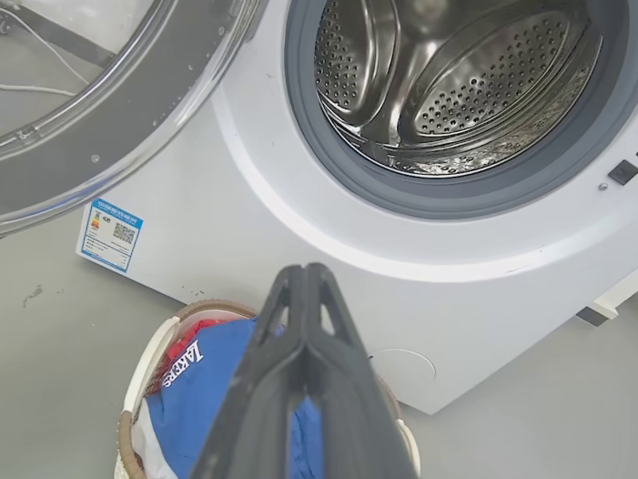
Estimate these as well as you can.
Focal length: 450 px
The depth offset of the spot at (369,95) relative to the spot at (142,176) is 306 millimetres.
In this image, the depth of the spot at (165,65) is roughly 296 millimetres.
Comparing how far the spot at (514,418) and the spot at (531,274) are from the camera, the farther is the spot at (514,418).
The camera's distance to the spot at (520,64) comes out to 768 millimetres.
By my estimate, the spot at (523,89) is 780 millimetres from the camera.
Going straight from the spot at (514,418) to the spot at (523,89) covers 622 millimetres.
